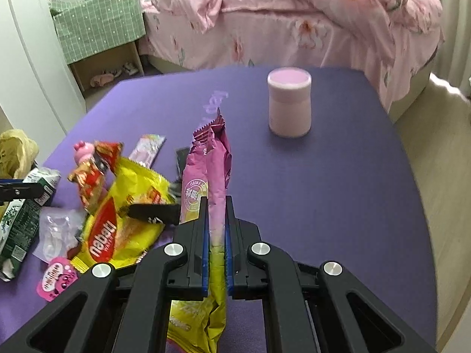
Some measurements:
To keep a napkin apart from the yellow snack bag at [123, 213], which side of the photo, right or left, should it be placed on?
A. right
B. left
A
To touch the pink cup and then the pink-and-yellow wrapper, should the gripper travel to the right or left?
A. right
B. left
B
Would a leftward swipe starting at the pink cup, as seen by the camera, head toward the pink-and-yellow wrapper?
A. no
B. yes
B
